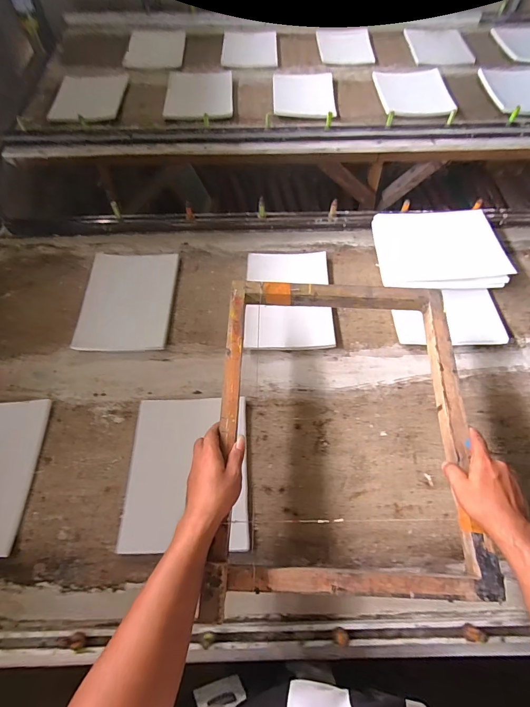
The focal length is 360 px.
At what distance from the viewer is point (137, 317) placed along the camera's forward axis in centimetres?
79.7

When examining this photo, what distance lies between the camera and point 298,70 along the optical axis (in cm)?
124.2

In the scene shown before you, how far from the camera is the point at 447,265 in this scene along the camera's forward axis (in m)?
0.835

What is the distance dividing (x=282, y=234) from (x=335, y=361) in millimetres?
378

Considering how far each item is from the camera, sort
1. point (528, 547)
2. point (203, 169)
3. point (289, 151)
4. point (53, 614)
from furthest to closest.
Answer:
point (203, 169)
point (289, 151)
point (53, 614)
point (528, 547)

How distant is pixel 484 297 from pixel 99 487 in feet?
2.923

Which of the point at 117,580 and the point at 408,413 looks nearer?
the point at 117,580

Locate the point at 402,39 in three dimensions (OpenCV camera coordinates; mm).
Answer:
(503, -1148, 1321)

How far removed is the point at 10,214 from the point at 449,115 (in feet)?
4.791

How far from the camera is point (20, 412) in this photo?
68.8 centimetres

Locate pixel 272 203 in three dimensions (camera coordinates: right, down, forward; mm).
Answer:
(32, -622, 1494)

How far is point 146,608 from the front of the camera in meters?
0.389

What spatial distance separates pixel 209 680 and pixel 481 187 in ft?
6.144

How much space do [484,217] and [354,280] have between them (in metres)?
0.345

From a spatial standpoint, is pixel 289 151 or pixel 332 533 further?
pixel 289 151

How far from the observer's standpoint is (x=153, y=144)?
109.3cm

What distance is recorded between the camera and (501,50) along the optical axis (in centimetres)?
126.6

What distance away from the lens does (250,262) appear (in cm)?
86.2

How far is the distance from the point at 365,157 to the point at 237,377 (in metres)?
0.889

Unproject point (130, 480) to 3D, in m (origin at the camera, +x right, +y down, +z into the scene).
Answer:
(-0.239, 0.225, 0.641)

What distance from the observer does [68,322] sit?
785 millimetres

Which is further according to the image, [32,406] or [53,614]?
[32,406]

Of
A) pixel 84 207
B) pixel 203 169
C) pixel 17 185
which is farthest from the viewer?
pixel 203 169
